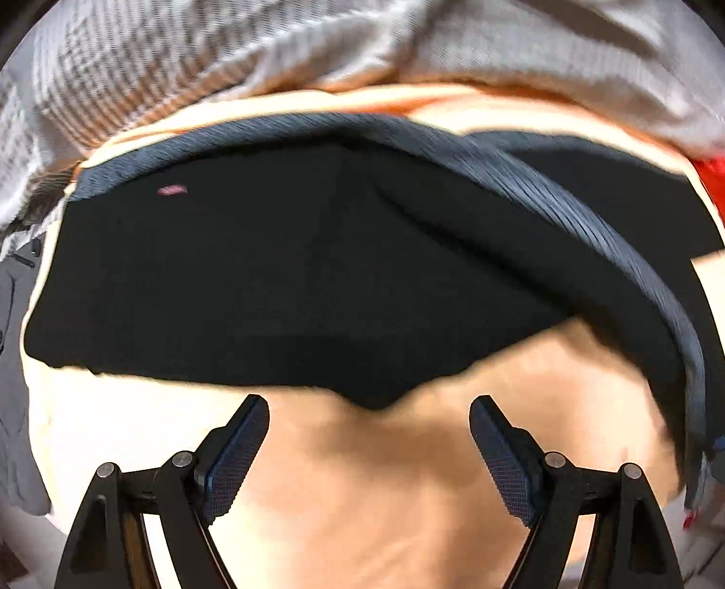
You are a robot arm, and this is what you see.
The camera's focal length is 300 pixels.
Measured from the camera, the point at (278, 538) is 133 mm away.
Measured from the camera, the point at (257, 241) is 186 mm away.
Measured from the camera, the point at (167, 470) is 60 mm away.
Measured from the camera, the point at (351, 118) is 192 mm away.
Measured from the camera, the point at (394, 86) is 235 mm away.
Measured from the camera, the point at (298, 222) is 193 mm away.
